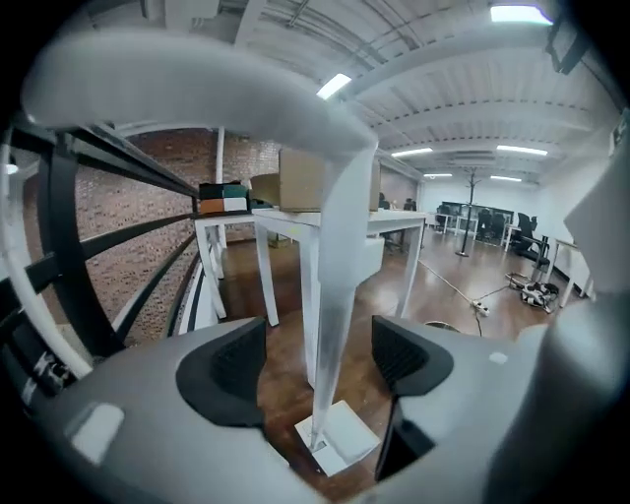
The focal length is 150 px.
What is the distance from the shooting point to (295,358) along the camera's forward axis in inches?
27.25

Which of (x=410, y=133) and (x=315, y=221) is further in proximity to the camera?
(x=410, y=133)

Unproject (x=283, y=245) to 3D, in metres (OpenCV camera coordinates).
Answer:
(-0.586, -0.089, 2.606)

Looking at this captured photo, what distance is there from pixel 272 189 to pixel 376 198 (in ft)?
1.141

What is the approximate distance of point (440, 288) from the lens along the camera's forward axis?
1262mm

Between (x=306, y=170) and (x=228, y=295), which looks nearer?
(x=306, y=170)

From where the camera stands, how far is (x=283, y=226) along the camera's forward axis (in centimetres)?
42.0

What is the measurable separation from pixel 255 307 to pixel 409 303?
1270 millimetres

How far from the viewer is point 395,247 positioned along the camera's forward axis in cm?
262.0

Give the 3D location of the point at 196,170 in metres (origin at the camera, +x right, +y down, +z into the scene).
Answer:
(-2.103, -1.409, 2.013)

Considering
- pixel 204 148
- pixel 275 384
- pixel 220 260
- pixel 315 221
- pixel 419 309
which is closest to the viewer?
pixel 315 221

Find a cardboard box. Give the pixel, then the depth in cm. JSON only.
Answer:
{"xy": [300, 179], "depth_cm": 28.9}

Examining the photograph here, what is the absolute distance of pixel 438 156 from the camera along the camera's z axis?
362.0 centimetres

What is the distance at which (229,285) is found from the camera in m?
1.374

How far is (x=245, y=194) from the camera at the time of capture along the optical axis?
0.848m

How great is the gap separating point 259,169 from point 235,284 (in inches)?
92.76

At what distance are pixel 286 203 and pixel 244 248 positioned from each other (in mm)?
2597

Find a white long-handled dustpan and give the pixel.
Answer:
[340, 438]

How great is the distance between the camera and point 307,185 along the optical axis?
296mm
